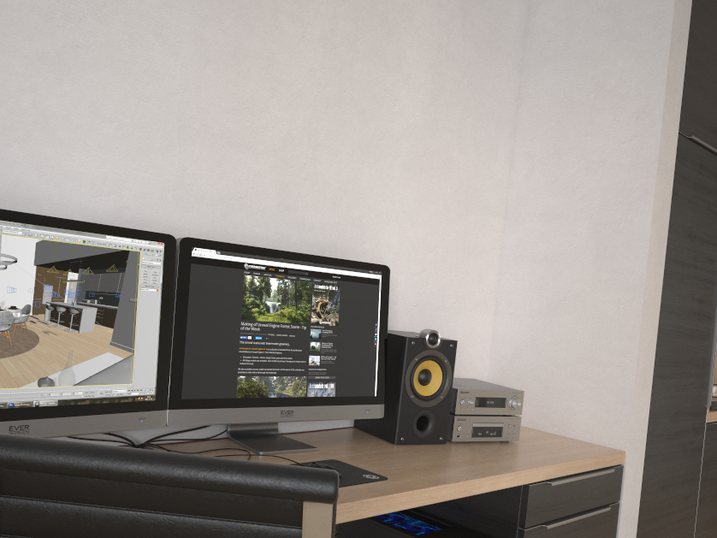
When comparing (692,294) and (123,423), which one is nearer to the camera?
(123,423)

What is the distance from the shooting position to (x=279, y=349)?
6.71 ft

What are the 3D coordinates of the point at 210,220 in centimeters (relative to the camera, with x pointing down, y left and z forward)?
(-13, 40, 204)

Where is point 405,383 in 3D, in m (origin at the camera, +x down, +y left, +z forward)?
(0.34, -0.14, 2.29)

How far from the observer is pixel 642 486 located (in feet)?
8.95

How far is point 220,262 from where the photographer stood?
1936 mm

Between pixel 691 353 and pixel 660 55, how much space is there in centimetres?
116

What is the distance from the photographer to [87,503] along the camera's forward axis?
0.95m

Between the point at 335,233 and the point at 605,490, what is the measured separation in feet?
4.07

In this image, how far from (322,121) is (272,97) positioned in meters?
0.20

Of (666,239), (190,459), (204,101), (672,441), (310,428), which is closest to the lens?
(190,459)

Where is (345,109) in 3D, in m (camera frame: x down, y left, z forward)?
(-0.50, 0.04, 2.37)

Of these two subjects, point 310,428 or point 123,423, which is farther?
point 310,428

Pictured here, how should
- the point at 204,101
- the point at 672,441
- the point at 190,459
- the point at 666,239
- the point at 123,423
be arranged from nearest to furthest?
the point at 190,459 → the point at 123,423 → the point at 204,101 → the point at 666,239 → the point at 672,441

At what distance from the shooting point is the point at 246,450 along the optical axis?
2.00 m

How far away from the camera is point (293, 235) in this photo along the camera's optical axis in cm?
225

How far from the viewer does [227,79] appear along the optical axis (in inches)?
80.4

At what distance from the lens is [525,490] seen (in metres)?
2.18

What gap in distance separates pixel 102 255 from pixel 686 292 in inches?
86.6

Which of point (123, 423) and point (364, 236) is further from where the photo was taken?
point (364, 236)

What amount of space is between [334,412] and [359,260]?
0.53 m

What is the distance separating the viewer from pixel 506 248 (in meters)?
3.02

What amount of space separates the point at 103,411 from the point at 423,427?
40.6 inches
